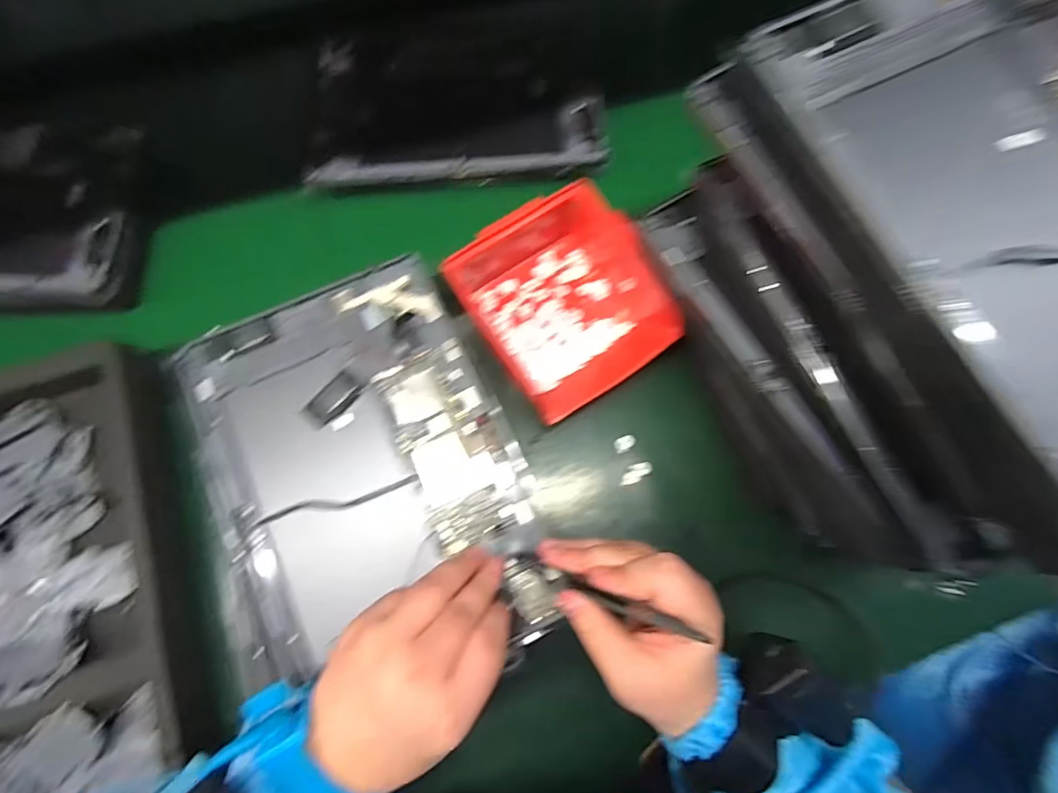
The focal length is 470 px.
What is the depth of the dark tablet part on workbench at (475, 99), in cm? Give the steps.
Opposite edges: (311, 123), (604, 101)
Physical size ≈ 26.5 cm
Size in the image = √((604 − 311)² + (123 − 101)²) = 294 px
Distance = focal length × physical size / size in the image = 470 × 26.5 / 294 = 42.4 cm
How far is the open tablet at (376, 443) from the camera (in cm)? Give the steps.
Opposite edges: (185, 346), (322, 667)
Physical size ≈ 22.0 cm
Size in the image = √((322 − 185)² + (667 − 346)²) = 349 px
Distance = focal length × physical size / size in the image = 470 × 22.0 / 349 = 29.6 cm
